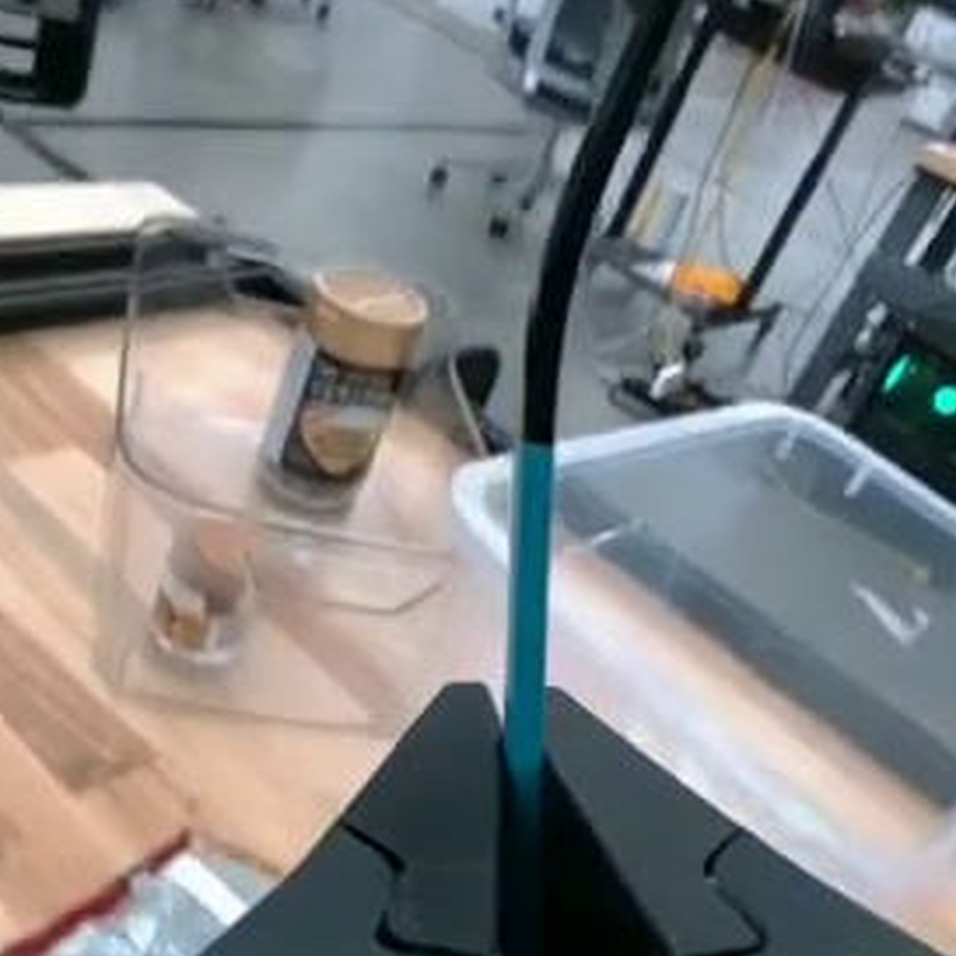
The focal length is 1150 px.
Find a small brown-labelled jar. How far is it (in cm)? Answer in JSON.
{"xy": [369, 309], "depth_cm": 54.7}
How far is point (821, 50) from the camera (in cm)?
305.5
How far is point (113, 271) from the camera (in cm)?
71.8
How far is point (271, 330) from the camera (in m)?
0.755
